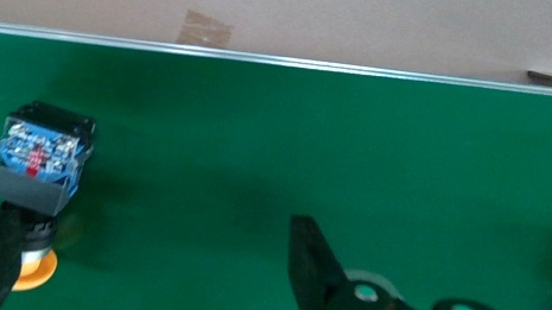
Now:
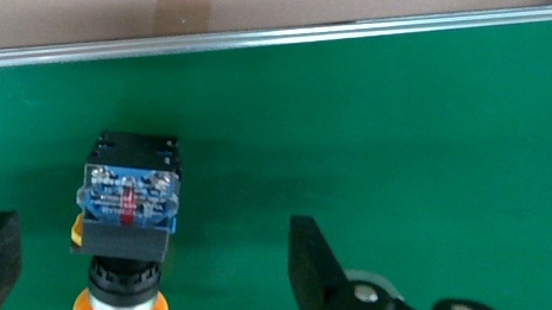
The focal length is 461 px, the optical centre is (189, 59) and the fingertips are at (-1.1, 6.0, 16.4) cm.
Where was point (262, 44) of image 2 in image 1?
[250, 61]
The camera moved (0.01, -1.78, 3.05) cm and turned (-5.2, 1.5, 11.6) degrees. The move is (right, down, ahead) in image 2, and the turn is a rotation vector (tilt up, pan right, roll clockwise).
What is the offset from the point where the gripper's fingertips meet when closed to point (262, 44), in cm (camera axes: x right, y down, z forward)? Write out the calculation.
Same point in image 1: (250, 61)
Lens distortion: small
Corrected for the turn = (250, 61) rotated by (5.2, -1.5, -11.6) degrees = (233, 8)
Shift in y = 8 - 44 = -36 px
Pixels from centre = 8 - 59 = -51 px
Depth = (focal length × move down - pixels from centre × move ahead) / shift = (461 × (-1.78) - (-51) × 3.05) / (-36) = (-820.58 - (-155.55)) / (-36) = -665.03 / (-36) = 18.5 cm
Right of the camera = (x - centre x) × depth / focal length = (262 - 189) × 18.5 / 461 = 2.9 cm
Down from the camera = (y - centre y) × depth / focal length = (44 - 59) × 18.5 / 461 = -0.6 cm
Offset = (right, down, depth) - fingertips = (2.9, -0.6, 18.5) - (-1.1, 6.0, 16.4) = (4.0, -6.6, 2.1) cm
Between the fingers? no
